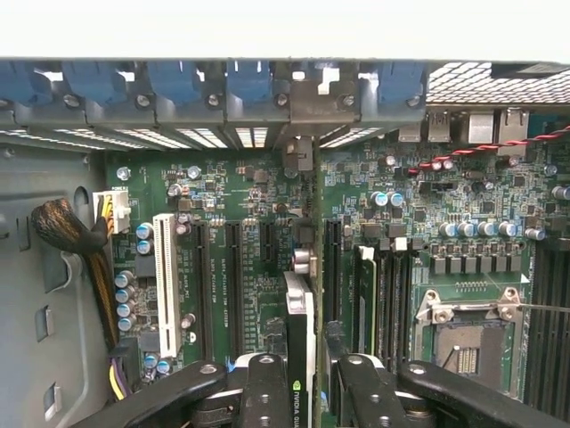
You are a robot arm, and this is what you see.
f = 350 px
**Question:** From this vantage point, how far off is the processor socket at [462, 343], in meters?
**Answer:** 0.234

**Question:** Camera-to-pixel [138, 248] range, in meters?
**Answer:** 0.207

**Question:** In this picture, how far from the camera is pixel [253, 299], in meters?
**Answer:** 0.223

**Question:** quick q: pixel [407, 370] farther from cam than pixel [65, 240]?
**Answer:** nope

